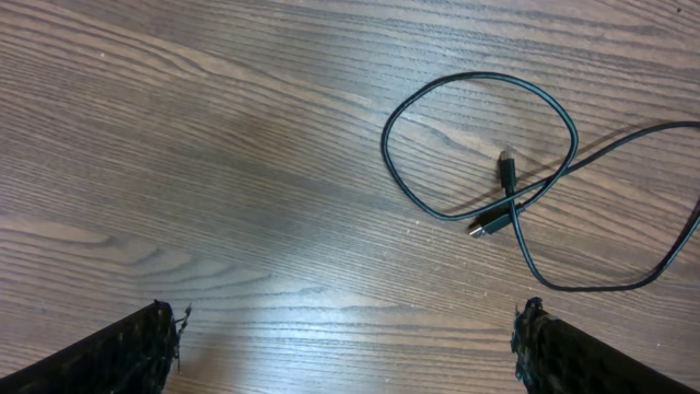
The surface at (398, 305) is at a depth of 32.5cm.
From the lens, the surface at (672, 189) is about 31.4cm away.
Comparing how far the surface at (294, 339) and the surface at (375, 102) are from the camera, the farther is the surface at (294, 339).
